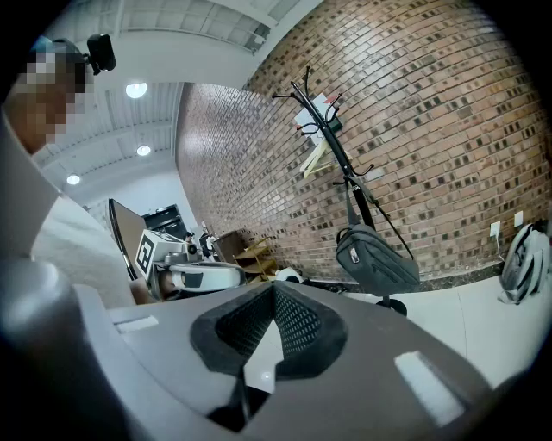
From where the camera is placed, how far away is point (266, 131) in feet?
3.827

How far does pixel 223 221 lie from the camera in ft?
9.231

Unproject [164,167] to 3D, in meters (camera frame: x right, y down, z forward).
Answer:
(-5.683, -2.622, 5.190)

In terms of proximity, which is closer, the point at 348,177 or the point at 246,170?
the point at 348,177

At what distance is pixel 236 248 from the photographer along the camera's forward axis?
7.113 ft

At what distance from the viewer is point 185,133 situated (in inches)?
121.15

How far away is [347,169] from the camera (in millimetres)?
594

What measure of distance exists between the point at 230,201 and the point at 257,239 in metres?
0.844

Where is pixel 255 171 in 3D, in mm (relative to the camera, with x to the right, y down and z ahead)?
(-239, -560, 1488)

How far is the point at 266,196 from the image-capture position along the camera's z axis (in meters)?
1.510

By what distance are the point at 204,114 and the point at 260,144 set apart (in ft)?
6.012

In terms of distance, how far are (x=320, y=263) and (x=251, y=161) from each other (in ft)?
4.564

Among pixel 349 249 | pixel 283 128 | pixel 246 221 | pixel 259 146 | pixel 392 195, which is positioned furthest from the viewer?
pixel 246 221

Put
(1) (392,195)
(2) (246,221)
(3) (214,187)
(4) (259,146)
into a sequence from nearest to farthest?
(1) (392,195) < (4) (259,146) < (2) (246,221) < (3) (214,187)

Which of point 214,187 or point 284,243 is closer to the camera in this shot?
point 284,243

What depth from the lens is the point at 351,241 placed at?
1.803ft

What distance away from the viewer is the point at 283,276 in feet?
4.674

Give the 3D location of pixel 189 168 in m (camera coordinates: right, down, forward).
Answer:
(-2.861, -1.673, 3.695)

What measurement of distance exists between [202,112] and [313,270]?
3384 mm

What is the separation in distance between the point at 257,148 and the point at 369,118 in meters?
1.098

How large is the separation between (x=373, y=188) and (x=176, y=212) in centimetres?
714.6

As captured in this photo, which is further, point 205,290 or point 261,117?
point 261,117

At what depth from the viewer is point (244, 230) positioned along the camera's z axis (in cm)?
221.4
